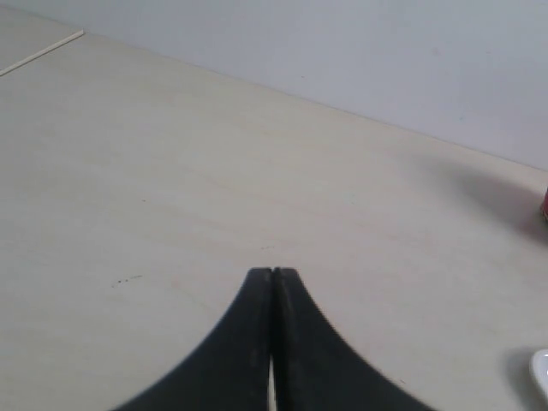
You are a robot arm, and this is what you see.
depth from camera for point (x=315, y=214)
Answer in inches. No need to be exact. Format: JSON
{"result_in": 17}
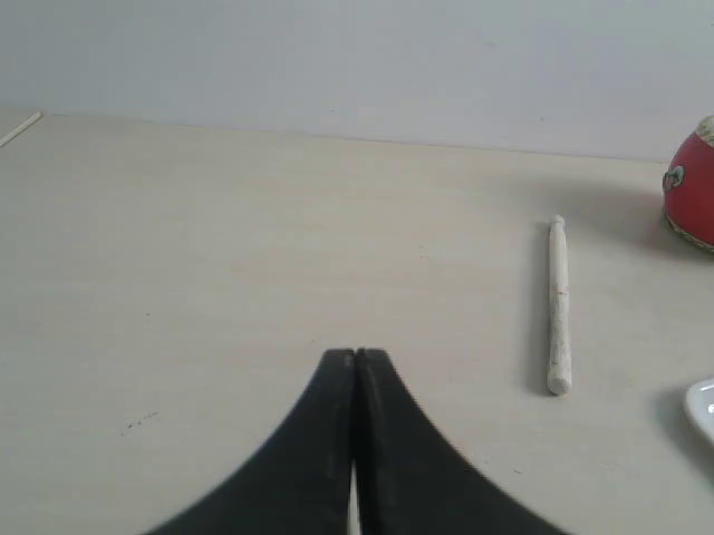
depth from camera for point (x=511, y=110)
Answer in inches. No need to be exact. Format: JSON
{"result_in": 26}
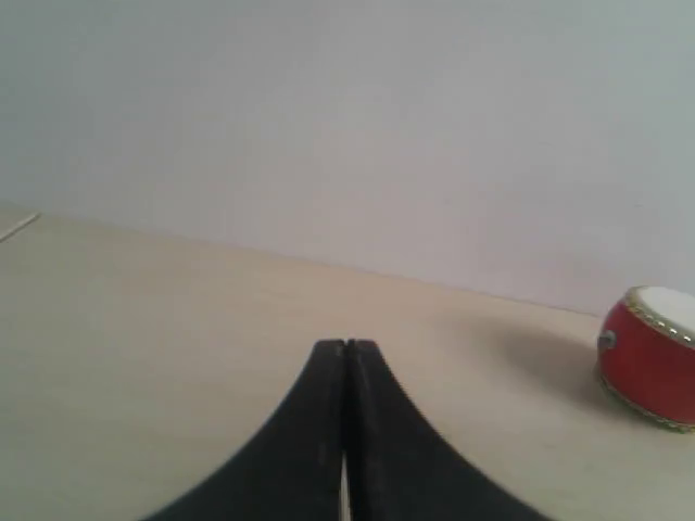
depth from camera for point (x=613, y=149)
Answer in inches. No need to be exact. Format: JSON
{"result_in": 26}
